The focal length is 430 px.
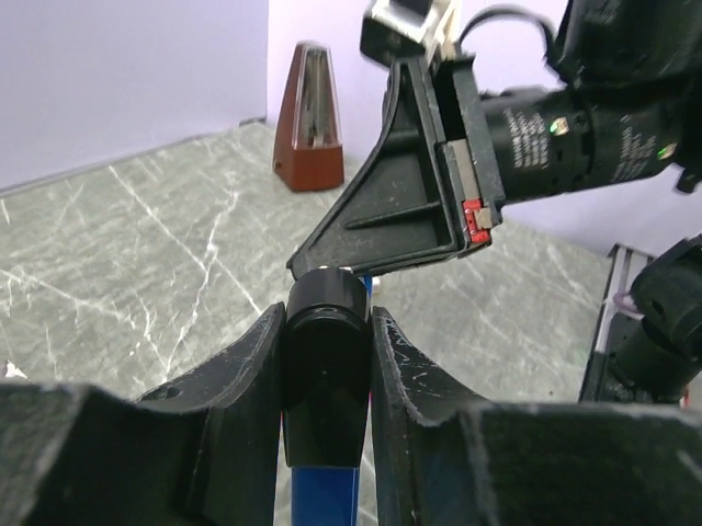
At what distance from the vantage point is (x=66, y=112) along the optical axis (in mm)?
603

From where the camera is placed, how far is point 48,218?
532 mm

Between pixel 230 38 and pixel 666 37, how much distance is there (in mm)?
748

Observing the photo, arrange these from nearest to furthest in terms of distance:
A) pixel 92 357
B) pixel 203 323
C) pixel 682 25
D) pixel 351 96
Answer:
pixel 682 25
pixel 92 357
pixel 203 323
pixel 351 96

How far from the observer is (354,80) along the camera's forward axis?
0.772 m

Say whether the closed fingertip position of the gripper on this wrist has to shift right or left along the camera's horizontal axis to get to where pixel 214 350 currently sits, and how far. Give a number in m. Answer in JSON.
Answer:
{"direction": "left", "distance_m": 0.121}

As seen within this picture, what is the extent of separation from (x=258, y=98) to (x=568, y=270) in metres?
0.675

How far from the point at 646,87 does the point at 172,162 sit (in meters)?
0.653

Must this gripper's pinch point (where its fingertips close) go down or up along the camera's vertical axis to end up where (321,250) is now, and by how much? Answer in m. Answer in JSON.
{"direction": "up", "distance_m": 0.025}

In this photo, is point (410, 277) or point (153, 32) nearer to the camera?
point (410, 277)

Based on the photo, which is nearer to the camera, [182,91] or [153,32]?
[153,32]

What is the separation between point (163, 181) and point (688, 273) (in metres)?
0.643

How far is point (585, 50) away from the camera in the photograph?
0.659ft

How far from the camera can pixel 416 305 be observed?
492 millimetres

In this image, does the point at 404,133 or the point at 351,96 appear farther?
the point at 351,96

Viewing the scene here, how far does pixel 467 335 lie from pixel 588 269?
261mm

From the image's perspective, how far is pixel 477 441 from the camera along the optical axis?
0.107 ft

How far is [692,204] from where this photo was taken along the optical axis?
0.586 metres

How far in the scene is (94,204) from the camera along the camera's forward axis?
0.569 metres

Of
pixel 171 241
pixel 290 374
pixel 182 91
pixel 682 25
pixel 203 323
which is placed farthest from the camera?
pixel 182 91

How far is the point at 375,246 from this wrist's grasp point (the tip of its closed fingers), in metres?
0.073

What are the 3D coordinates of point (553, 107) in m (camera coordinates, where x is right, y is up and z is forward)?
(0.102, 0.079, 0.213)

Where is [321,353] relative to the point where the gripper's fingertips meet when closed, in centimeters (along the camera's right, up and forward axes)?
(-0.1, -0.3, -4.8)

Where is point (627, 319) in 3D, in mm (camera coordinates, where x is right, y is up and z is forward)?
(329, -63, 503)

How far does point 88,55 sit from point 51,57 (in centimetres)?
4.9

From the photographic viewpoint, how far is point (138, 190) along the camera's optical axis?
0.612 m

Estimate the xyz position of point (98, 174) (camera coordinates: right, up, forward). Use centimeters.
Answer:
(-37.4, 13.5, 63.3)
